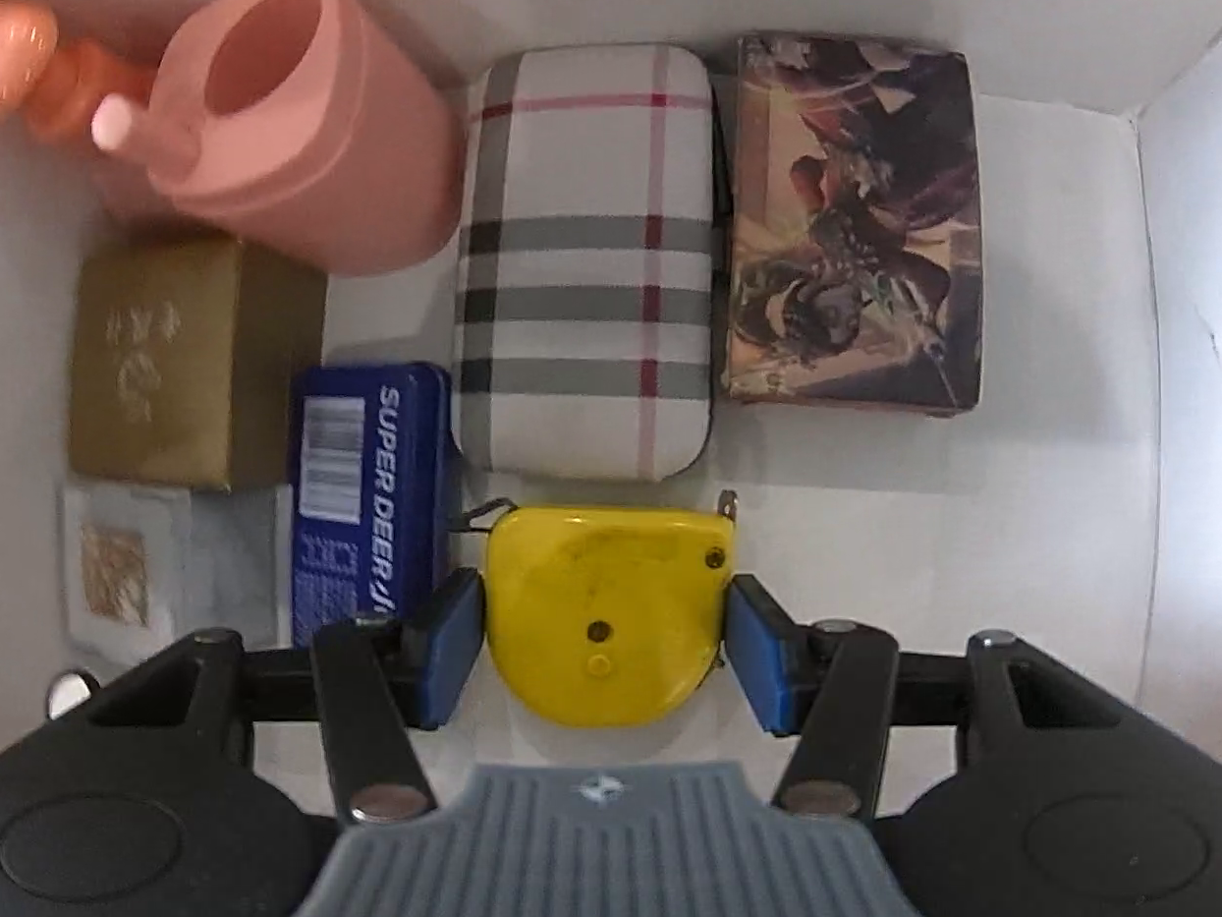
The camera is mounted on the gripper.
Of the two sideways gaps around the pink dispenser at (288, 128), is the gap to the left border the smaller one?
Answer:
yes
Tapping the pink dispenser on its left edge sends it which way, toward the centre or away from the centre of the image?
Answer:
toward the centre
